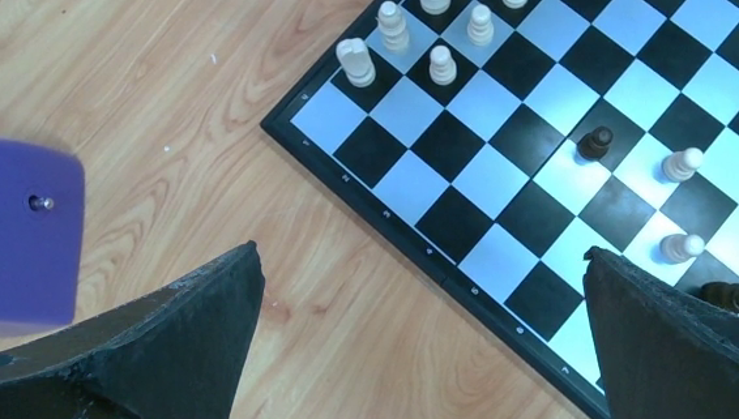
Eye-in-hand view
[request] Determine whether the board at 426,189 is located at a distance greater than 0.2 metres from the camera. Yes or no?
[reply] Yes.
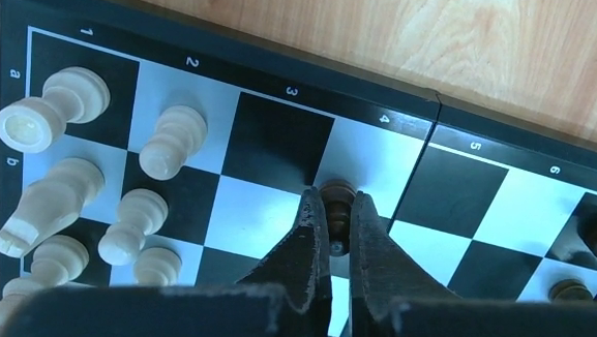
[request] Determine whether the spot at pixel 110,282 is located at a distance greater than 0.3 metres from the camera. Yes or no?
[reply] No.
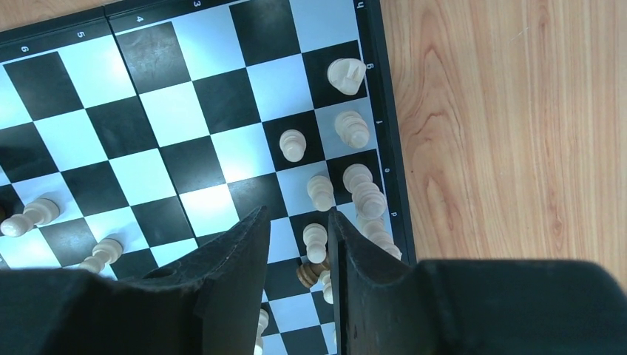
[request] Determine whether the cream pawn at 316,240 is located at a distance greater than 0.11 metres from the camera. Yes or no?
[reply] Yes.
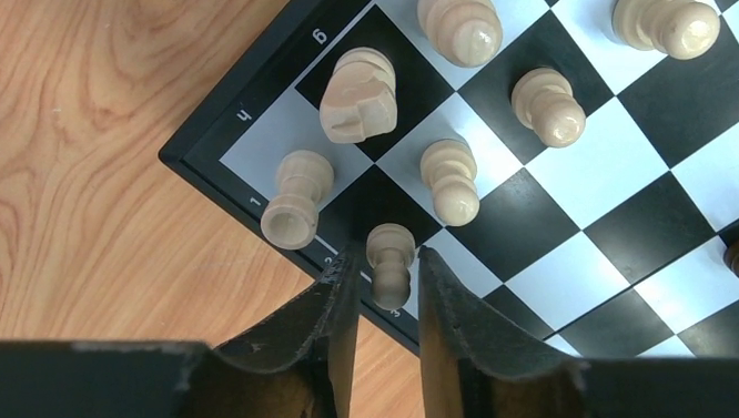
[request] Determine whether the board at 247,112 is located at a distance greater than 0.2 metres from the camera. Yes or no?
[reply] No.
